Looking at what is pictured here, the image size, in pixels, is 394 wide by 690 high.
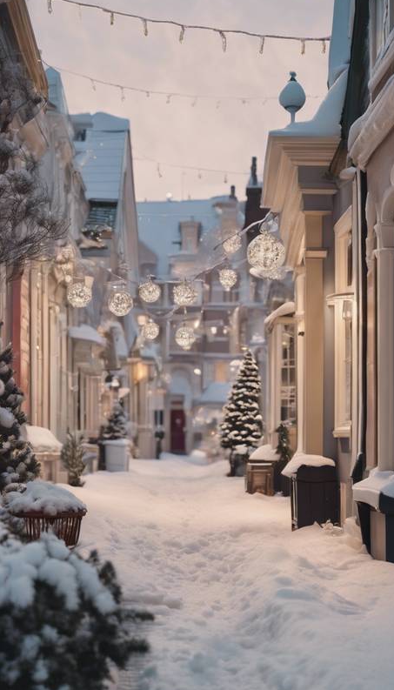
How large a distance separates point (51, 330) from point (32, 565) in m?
16.8

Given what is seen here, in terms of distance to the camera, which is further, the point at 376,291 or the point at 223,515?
the point at 223,515

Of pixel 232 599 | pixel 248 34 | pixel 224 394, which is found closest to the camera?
pixel 232 599

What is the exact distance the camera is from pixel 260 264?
11535mm

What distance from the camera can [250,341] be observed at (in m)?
39.7

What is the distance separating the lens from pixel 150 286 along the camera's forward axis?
14.8 meters

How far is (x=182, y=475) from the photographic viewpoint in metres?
31.0

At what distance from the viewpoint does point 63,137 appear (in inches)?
799

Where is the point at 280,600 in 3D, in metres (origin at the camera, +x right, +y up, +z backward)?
(0.66, -2.01, -7.13)

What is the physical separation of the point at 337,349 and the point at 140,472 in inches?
729

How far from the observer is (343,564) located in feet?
28.6

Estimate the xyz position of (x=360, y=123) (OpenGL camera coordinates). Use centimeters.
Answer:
(163, 221, -905)

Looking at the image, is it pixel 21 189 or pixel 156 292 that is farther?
pixel 156 292

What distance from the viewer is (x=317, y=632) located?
6.12 metres

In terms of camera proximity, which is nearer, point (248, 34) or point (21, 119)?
point (248, 34)

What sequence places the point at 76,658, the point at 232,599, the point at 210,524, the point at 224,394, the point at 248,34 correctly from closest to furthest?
the point at 76,658 → the point at 232,599 → the point at 248,34 → the point at 210,524 → the point at 224,394

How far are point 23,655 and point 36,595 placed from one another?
253 mm

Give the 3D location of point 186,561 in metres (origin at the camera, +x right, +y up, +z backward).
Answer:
(-0.12, -2.47, -10.36)

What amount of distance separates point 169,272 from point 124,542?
42344 millimetres

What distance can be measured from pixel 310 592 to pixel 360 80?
6.00 metres

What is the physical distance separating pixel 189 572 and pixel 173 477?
19.3 metres

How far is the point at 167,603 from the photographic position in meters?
7.94

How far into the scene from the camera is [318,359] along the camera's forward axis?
12329 millimetres
